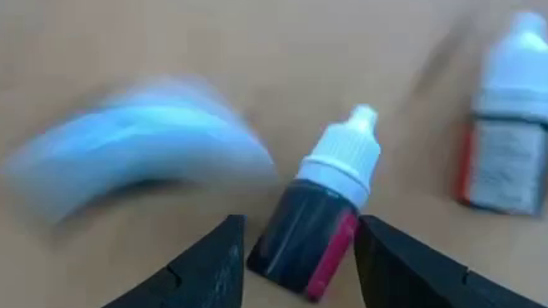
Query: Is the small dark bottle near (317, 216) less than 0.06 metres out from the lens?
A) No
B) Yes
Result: A
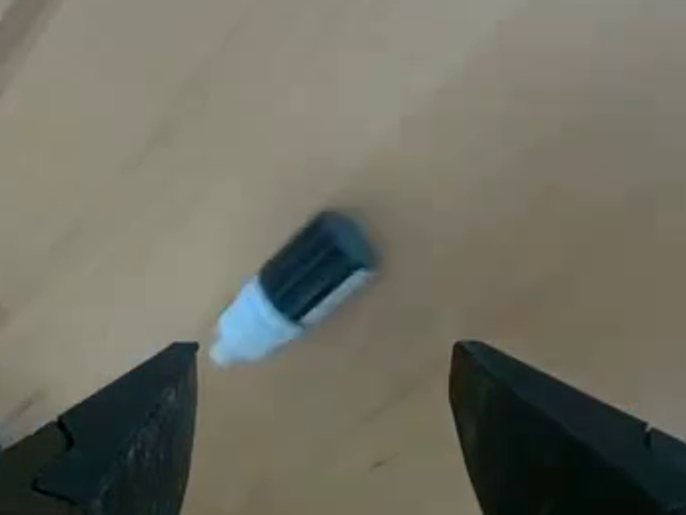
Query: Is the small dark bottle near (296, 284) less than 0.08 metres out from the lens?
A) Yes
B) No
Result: B
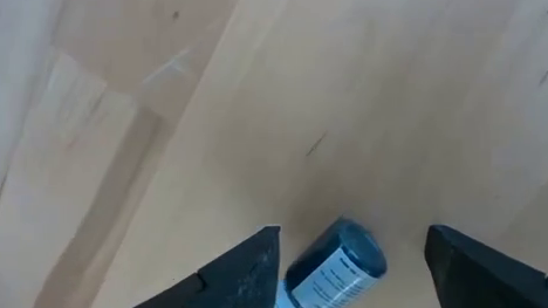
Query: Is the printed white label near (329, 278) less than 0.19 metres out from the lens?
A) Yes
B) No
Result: A
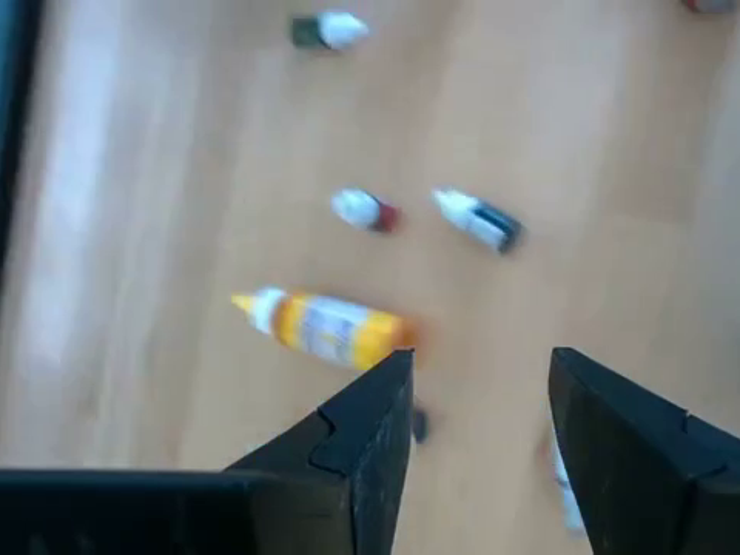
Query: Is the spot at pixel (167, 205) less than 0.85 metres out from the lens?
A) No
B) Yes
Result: B
